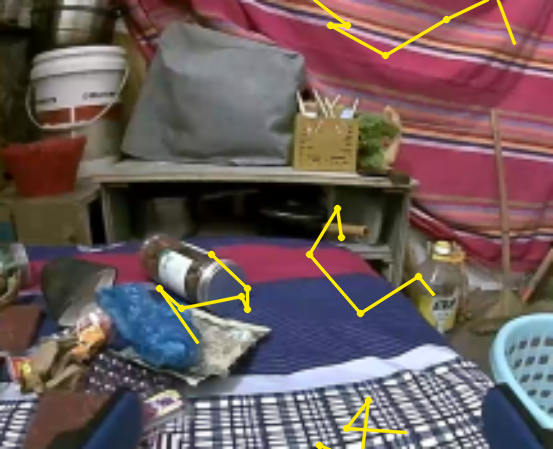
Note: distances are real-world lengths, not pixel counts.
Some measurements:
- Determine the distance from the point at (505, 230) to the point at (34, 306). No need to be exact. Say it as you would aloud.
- one thousand five hundred eleven millimetres
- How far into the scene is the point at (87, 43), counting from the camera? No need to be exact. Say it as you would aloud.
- one thousand eight millimetres
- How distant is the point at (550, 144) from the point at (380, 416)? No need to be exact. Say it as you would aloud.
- one thousand five hundred fifty-five millimetres
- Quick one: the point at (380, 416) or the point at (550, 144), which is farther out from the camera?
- the point at (550, 144)
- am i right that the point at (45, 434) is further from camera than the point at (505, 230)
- no
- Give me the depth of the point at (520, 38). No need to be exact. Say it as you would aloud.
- one thousand two hundred thirty-six millimetres
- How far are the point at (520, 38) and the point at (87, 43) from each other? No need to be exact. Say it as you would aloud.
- one thousand four hundred sixty-two millimetres
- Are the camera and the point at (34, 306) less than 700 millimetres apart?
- yes
